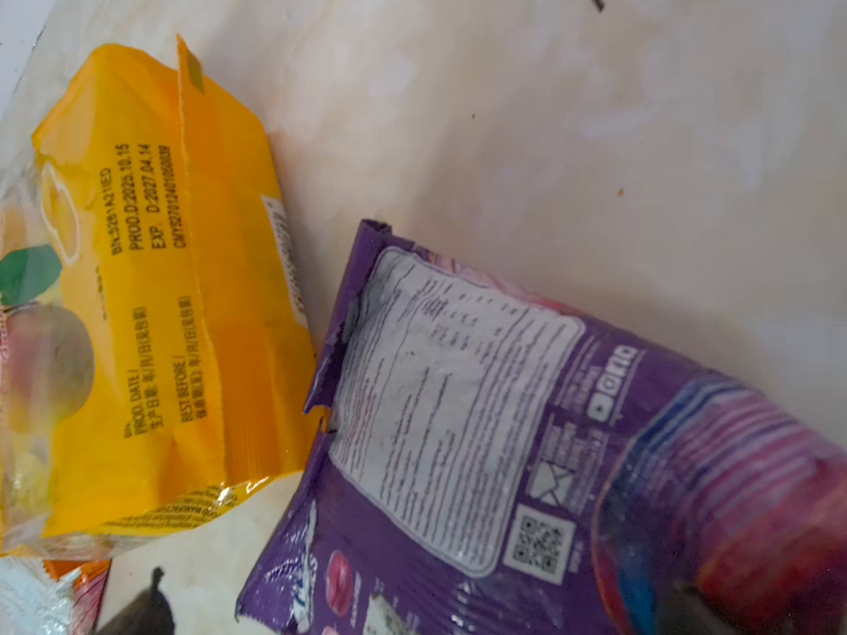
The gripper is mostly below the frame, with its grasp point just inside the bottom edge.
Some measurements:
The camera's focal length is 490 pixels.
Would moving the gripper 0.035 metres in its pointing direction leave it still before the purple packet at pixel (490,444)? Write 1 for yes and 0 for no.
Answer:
0
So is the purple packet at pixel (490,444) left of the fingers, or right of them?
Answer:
Pretty sure it's right.
